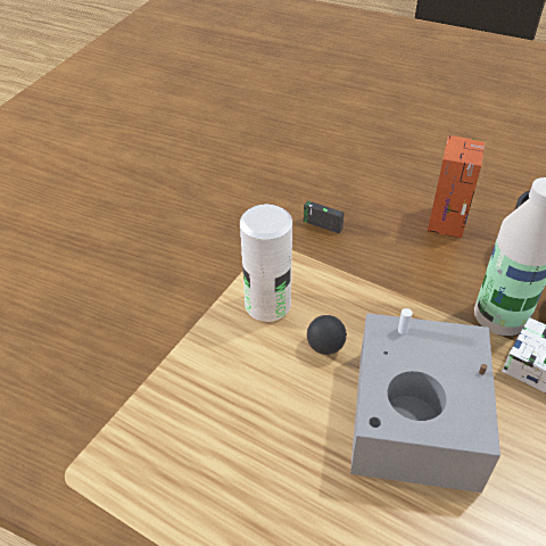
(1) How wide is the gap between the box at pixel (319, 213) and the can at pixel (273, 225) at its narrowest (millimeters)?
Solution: 126
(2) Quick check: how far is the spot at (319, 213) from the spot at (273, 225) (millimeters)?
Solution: 195
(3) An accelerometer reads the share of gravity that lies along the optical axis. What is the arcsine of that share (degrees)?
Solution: 46
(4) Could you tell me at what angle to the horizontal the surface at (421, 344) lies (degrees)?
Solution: 0
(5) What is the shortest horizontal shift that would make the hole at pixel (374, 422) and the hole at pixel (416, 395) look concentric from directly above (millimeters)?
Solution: 49
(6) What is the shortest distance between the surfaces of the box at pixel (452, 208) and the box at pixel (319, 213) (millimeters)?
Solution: 109
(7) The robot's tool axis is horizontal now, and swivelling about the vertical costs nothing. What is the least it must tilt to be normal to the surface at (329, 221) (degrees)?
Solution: 0
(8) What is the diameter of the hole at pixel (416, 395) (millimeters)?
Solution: 53
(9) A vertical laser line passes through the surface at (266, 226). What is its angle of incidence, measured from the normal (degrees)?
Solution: 0
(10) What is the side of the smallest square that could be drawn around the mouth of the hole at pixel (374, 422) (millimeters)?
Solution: 11
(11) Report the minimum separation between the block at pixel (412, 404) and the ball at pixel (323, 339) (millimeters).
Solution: 17
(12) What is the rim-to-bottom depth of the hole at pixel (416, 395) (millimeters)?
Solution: 41
